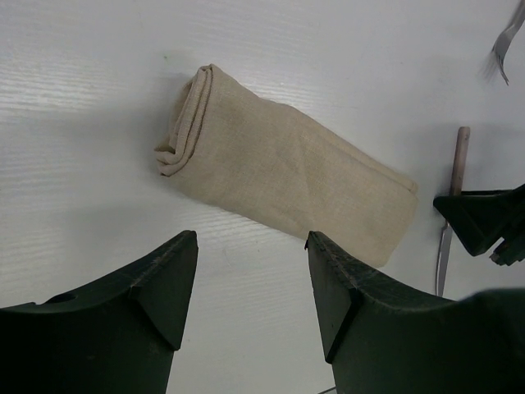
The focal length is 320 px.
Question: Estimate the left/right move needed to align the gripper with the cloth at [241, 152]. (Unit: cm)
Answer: Left by 1.1 cm.

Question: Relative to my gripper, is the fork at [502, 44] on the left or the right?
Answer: Right.

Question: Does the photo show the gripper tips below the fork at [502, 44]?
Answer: Yes.

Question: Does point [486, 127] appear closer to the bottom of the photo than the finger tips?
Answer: No.

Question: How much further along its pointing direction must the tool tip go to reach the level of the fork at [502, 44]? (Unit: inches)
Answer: Approx. 11.5 in.

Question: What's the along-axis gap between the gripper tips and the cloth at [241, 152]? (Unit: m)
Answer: Approx. 0.095 m.

